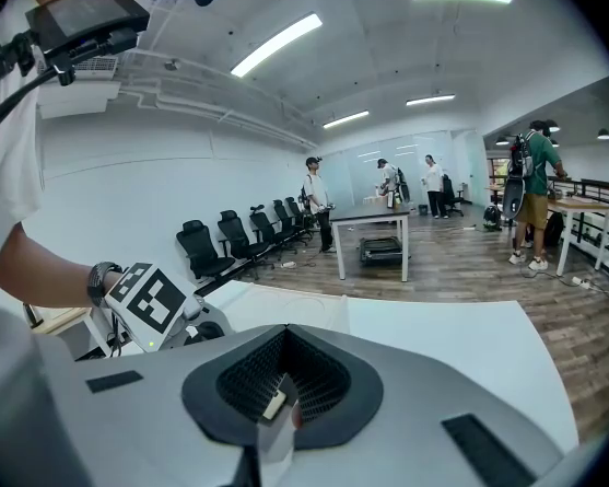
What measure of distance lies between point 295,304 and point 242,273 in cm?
277.6

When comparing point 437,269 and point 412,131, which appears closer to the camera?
point 437,269

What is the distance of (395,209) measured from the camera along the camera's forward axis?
1.679 metres

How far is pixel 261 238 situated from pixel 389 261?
2413 mm

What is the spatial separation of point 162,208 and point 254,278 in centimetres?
178.8

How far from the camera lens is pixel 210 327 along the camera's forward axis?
0.680ft

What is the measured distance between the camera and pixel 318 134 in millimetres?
5095

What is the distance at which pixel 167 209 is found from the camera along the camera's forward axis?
6.343ft

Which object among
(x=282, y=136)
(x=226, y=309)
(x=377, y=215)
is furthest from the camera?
(x=282, y=136)

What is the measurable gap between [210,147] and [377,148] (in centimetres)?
457.3

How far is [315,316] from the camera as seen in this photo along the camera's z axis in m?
0.268

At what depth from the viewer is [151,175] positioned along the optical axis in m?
1.697

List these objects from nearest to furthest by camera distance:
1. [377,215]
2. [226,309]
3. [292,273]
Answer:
[226,309], [377,215], [292,273]

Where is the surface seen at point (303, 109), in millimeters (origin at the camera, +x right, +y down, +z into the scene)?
(53, -3881, 4077)

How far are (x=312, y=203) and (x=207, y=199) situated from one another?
1.799 metres

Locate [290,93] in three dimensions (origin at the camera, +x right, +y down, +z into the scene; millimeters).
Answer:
(-257, -3698, 3260)

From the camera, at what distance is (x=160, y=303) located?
122 mm

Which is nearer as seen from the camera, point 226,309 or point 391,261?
point 226,309

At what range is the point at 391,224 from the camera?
3.966 meters

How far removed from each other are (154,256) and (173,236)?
1.310 ft

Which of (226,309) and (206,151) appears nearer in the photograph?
(226,309)

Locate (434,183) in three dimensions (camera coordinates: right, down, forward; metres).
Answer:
(3.350, -1.525, 3.591)

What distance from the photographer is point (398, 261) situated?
2.173m
